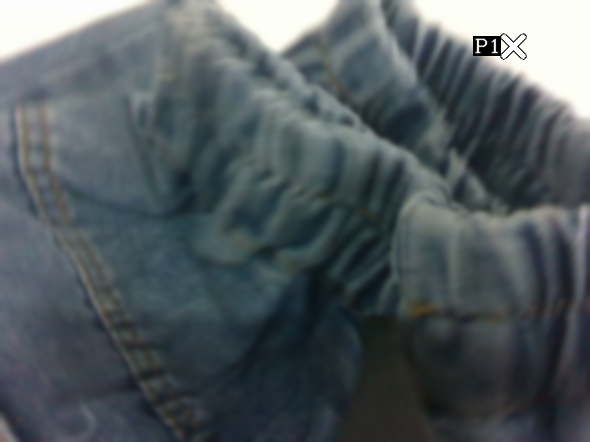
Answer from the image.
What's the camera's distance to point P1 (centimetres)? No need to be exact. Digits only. 43
